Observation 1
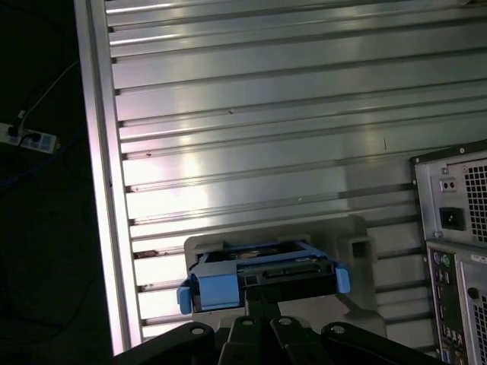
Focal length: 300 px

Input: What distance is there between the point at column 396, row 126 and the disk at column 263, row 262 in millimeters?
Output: approx 258 mm
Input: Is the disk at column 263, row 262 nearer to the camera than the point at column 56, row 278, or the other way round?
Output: Looks like the disk at column 263, row 262.
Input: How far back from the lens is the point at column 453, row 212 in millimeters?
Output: Looks like 320 mm.
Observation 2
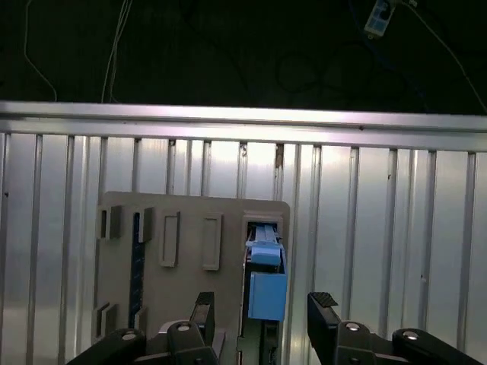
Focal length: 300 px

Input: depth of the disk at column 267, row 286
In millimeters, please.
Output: I'd estimate 169 mm.
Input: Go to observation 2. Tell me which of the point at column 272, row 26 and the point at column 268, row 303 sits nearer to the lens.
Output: The point at column 268, row 303, it seems.
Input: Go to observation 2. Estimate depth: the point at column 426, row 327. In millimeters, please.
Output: Depth: 312 mm.
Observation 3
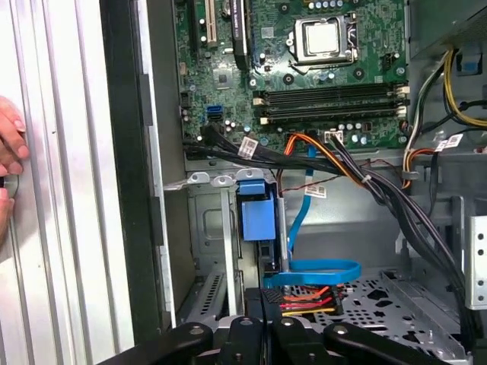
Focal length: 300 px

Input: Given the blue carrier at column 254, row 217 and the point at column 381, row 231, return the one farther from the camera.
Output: The farther one is the point at column 381, row 231.
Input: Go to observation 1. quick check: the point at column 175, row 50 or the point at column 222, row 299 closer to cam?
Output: The nearer one is the point at column 222, row 299.
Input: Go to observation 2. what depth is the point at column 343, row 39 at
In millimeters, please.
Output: Close to 1112 mm.
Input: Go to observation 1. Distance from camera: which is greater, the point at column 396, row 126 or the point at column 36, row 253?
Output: That's the point at column 36, row 253.
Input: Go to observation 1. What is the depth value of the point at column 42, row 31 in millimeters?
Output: That's 1186 mm.
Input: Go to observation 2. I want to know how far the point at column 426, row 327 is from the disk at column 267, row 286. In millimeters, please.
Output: Straight line: 247 mm.
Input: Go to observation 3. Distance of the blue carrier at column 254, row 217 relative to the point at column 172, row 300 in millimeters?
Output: Roughly 78 mm in a straight line.
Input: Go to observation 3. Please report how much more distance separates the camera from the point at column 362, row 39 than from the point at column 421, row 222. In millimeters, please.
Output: Approximately 70 mm.
